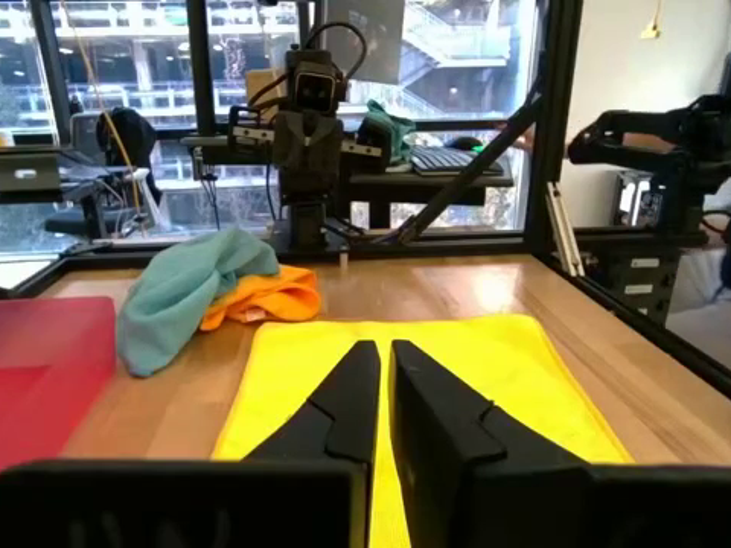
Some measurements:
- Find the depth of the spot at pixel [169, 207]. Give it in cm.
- 313.7 centimetres
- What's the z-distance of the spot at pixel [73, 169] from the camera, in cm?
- 194.4 centimetres
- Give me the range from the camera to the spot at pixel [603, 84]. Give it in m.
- 3.163 metres
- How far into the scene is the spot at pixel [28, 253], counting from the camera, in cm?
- 321.0 centimetres
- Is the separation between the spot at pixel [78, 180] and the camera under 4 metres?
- yes
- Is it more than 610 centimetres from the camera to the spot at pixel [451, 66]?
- no
